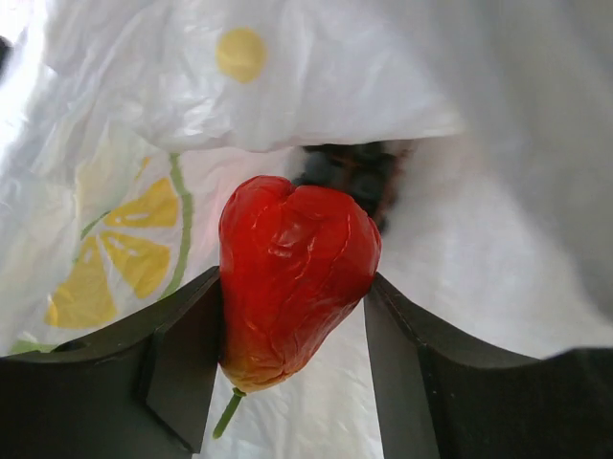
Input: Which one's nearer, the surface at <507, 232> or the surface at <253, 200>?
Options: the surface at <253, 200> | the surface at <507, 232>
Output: the surface at <253, 200>
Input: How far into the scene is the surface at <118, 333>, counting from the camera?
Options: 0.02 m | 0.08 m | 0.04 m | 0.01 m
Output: 0.08 m
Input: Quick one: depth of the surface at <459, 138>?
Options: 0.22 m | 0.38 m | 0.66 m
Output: 0.22 m
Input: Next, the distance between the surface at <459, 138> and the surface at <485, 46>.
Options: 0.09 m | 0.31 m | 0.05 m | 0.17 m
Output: 0.05 m
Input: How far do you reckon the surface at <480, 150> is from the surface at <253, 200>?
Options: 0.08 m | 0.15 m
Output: 0.15 m
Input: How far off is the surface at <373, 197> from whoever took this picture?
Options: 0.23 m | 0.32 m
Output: 0.23 m
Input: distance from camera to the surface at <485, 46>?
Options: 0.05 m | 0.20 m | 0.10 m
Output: 0.20 m
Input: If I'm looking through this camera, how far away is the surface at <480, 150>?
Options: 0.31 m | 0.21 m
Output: 0.21 m
